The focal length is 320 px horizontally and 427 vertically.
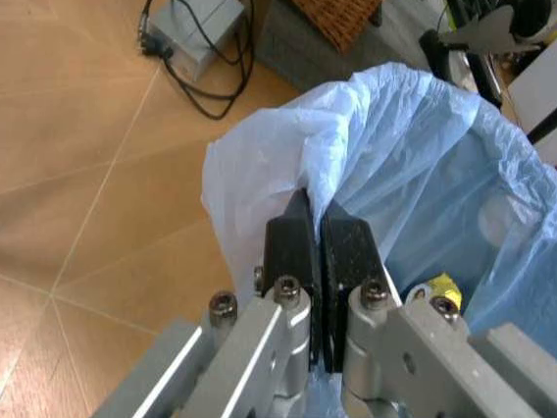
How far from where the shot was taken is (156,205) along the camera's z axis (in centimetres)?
57.9

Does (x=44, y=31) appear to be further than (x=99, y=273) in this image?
Yes

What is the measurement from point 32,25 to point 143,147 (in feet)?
0.892

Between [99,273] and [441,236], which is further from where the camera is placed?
[99,273]

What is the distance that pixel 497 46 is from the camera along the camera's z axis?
3.117ft

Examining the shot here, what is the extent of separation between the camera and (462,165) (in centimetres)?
19.6

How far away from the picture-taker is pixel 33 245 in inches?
18.60

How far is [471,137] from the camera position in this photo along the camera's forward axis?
0.185m

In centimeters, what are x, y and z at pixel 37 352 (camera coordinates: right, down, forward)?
(-32.2, 14.4, 42.7)

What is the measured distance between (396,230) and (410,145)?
0.056m

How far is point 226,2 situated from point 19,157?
1.771 ft

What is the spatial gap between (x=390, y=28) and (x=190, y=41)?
2.335ft

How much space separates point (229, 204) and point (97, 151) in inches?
20.62

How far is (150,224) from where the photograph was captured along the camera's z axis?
1.842 ft

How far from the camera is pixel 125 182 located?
22.46 inches

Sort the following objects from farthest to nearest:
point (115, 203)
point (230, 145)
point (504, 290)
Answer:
point (115, 203)
point (504, 290)
point (230, 145)

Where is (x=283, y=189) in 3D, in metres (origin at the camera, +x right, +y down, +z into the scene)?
(0.002, -0.006, 0.127)

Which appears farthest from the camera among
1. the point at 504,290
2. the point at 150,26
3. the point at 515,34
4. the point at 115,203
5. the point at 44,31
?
the point at 515,34

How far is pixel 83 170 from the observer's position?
54.7cm

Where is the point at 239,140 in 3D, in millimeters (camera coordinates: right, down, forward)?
(-18, -23, 145)

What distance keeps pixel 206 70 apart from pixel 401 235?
0.648m

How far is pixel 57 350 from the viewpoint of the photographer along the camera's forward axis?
43.7 centimetres

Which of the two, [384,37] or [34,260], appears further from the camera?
[384,37]
